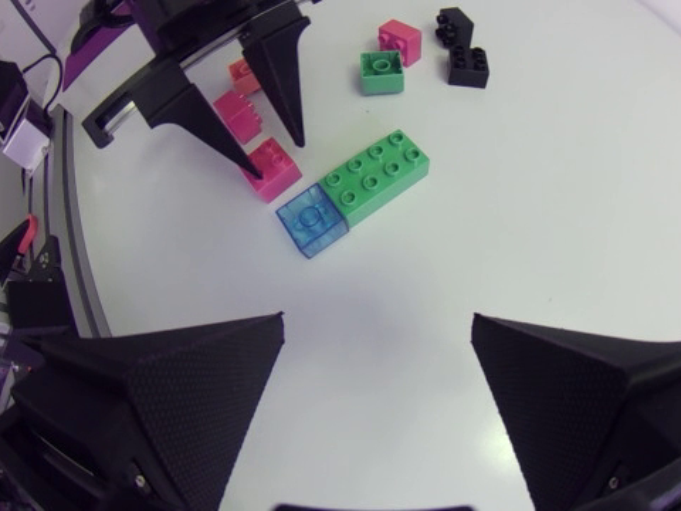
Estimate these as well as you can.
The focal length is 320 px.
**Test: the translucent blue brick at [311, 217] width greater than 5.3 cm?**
No.

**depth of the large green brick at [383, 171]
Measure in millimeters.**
193 mm, roughly.

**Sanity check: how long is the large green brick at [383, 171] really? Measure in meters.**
It's 0.061 m long.

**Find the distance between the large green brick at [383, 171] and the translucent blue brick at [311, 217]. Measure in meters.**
They're about 0.052 m apart.

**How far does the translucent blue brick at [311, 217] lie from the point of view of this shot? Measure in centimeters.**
The translucent blue brick at [311, 217] sits about 18.4 cm away.

